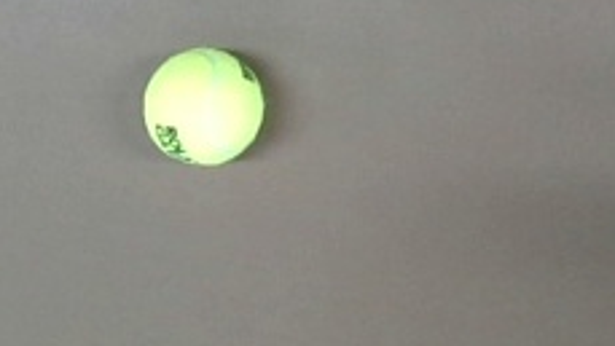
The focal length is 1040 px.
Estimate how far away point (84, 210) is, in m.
0.65
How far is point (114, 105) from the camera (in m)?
0.64
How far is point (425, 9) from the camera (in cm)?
63.1
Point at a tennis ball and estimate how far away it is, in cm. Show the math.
Position in the image: (205, 108)
Edge pixels: (143, 107), (267, 107)
Apparent size = 267 − 143 = 124 px
Real size ≈ 7.0 cm
Distance = focal length × real size ÷ apparent size = 1040 × 7.0 ÷ 124 = 58.7 cm
